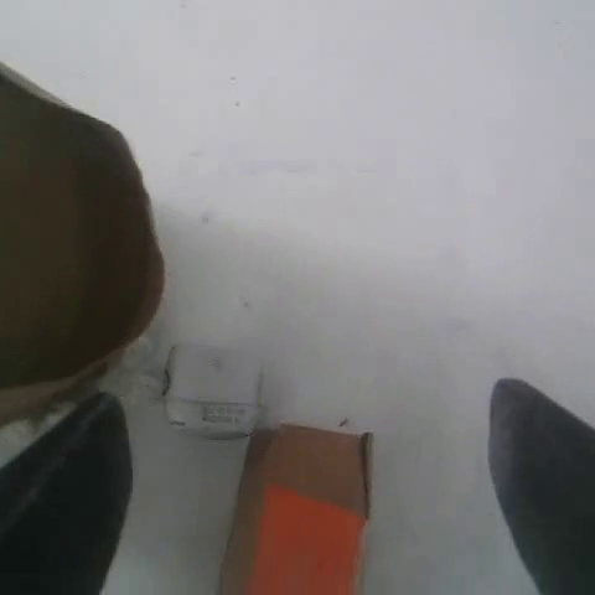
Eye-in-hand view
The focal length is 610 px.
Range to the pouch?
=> Close to 0.264 m.
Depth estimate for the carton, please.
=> Depth: 0.307 m.
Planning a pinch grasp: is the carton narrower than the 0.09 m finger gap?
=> Yes.
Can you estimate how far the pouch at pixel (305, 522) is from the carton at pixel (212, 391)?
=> I get 0.079 m.
